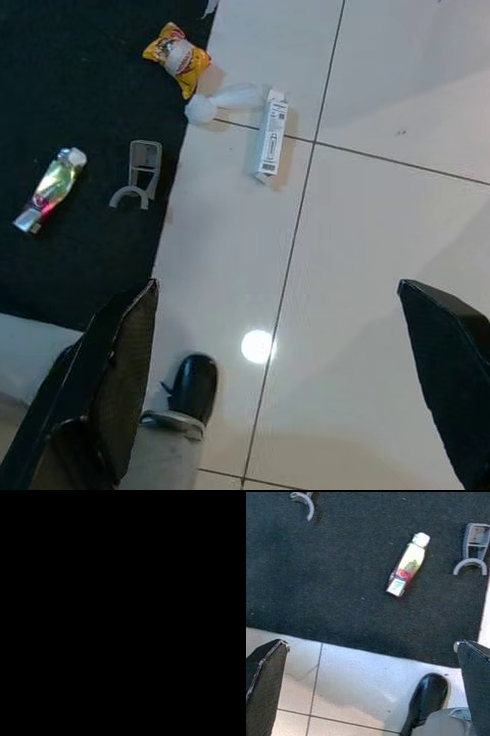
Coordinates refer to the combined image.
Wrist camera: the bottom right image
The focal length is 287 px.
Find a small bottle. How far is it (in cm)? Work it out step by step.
Location: (406, 565)
Endpoints: (392, 595), (425, 534)
Size in the image = √((425 − 392)² + (595 − 534)²) = 69 px
True size ≈ 15.6 cm
Distance from the camera = focal length × true size ÷ size in the image = 287 × 15.6 ÷ 69 = 64.9 cm
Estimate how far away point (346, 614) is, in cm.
65.9
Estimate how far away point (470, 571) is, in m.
0.648
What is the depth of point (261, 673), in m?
0.086
